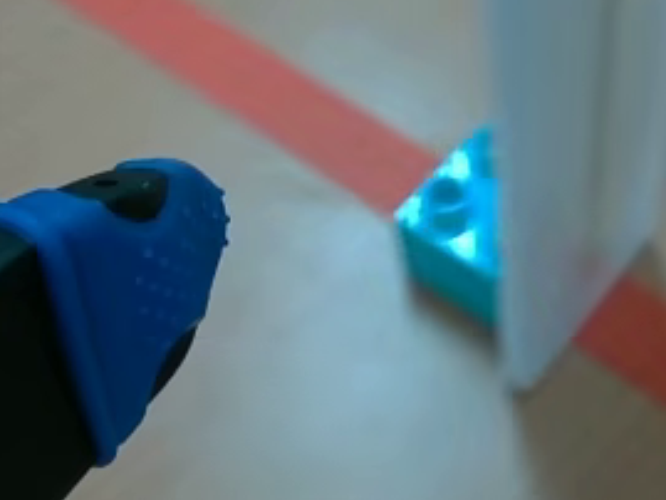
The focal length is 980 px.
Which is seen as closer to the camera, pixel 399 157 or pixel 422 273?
pixel 422 273

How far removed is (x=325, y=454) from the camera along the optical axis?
0.179 m

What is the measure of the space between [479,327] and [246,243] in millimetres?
51

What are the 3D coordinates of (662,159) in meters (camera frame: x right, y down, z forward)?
(0.066, -0.018, 0.187)

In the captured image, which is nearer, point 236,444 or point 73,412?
point 73,412

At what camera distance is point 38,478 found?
96mm

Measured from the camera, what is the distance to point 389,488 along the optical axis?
174 millimetres

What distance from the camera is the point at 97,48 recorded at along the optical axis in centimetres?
23.9

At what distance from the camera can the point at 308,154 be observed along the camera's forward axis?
0.704ft

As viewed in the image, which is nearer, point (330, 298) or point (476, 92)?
point (330, 298)

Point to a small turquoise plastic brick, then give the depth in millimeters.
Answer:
(456, 228), 176 millimeters

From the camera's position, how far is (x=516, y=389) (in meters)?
0.179

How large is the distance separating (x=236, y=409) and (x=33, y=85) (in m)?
0.097

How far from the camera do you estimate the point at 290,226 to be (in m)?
0.205

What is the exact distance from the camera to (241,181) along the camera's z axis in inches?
8.38

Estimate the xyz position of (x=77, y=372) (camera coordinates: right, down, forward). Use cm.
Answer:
(-2.3, 1.1, 9.8)

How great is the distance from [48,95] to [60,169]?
2.2 centimetres
